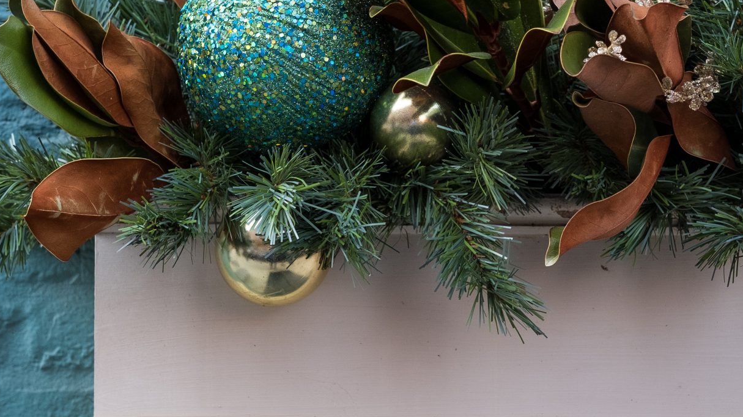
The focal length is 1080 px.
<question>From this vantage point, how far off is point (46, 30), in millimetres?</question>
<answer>The depth is 705 mm.</answer>
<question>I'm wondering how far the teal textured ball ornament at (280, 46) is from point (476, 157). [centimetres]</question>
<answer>approx 14.2 cm</answer>
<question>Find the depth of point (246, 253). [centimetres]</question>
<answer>I'd estimate 68.8 cm.</answer>
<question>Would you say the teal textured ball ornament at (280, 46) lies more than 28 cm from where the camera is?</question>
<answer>yes</answer>
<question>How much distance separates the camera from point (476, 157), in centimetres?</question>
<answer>Roughly 68.3 cm.</answer>
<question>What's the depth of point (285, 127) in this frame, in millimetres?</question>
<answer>Close to 696 mm.</answer>
